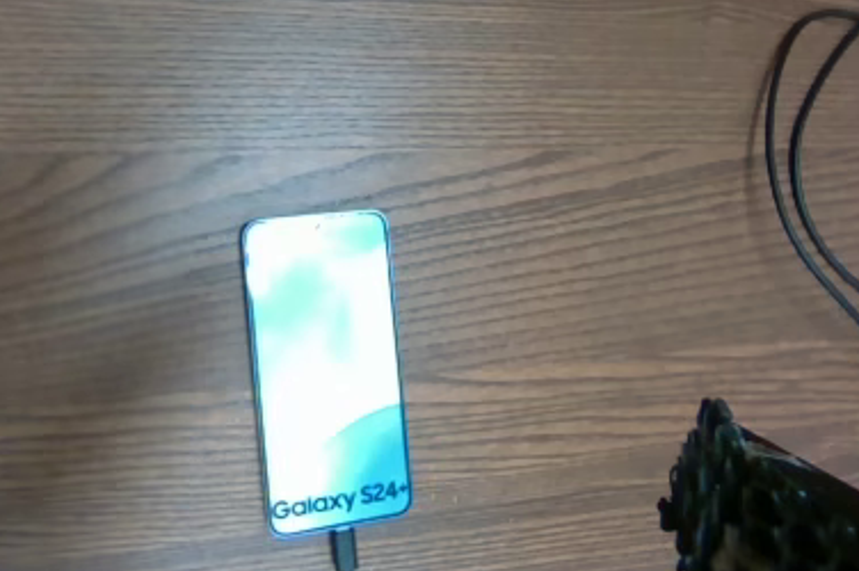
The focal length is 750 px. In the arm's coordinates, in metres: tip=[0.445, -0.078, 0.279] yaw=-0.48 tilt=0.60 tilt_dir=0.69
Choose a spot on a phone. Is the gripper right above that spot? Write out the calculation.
Phone: pixel (318, 256)
Where the gripper would land: (189, 305)
Offset right in the image ~ 0.063 m
Offset up in the image ~ 0.025 m
Image right, in the arm's axes = (cos(yaw), sin(yaw)) = (cos(-0.48), sin(-0.48)) = (0.887, -0.462)
Image up, in the arm's axes = (-sin(yaw), cos(yaw)) = (0.462, 0.887)
Move = offset right * image right + offset up * image up = 0.063 * (0.887, -0.462) + 0.025 * (0.462, 0.887) = (0.067, -0.007) m
Target = tip + move = (0.445, -0.078) + (0.067, -0.007) = (0.512, -0.085) m
Distance to move = sqrt(0.067**2 + (-0.007)**2) = 0.067 m
Lined up (within 0.02 m)? 0.067 >= 0.02, so no
